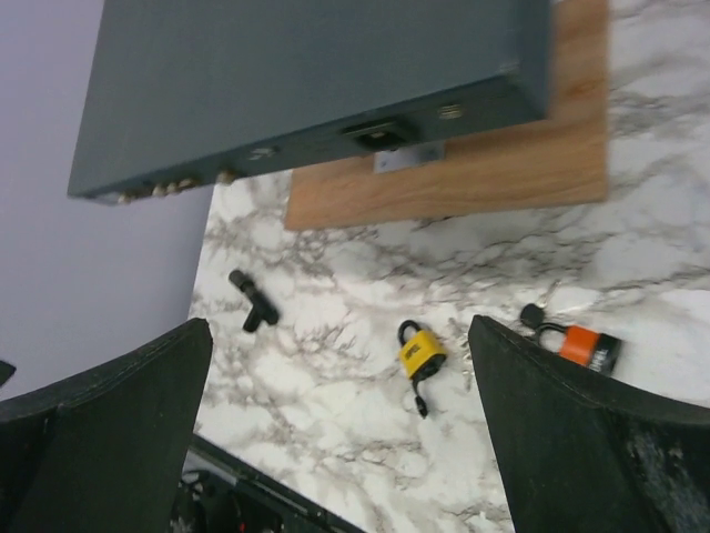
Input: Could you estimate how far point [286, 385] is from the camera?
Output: 63 cm
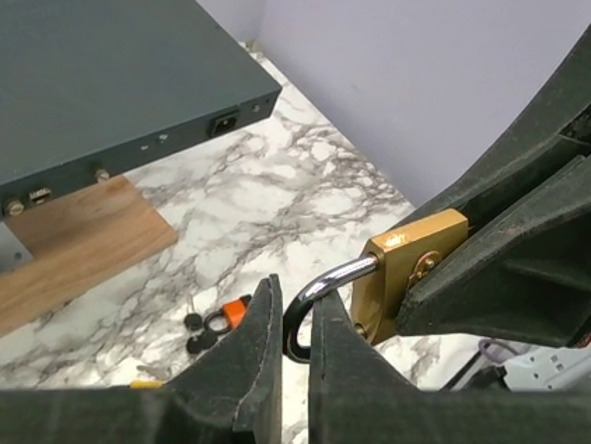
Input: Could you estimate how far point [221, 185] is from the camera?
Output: 87 cm
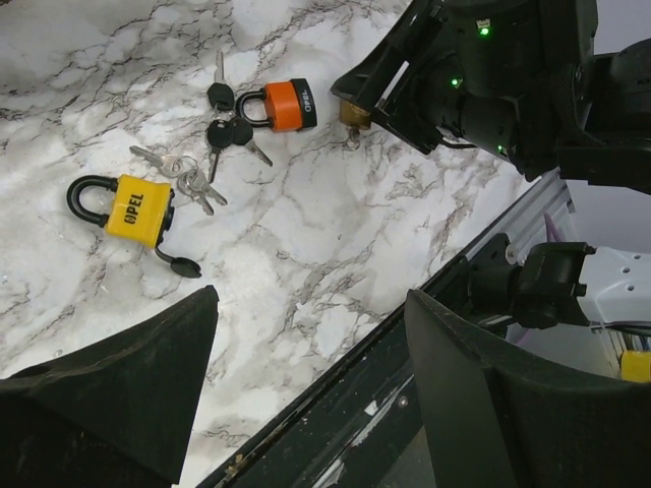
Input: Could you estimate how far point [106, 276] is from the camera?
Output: 29 cm
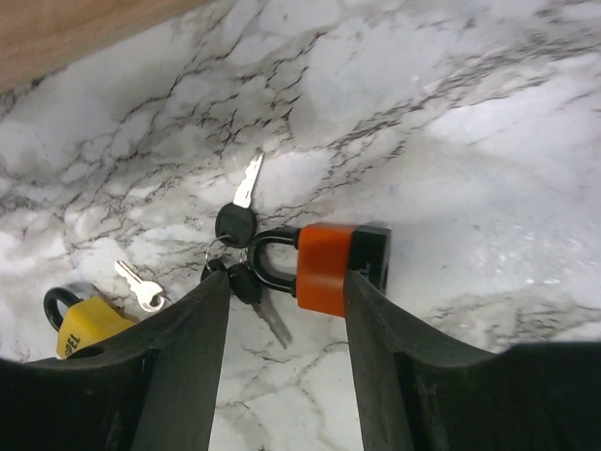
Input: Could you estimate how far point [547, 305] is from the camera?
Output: 17 cm
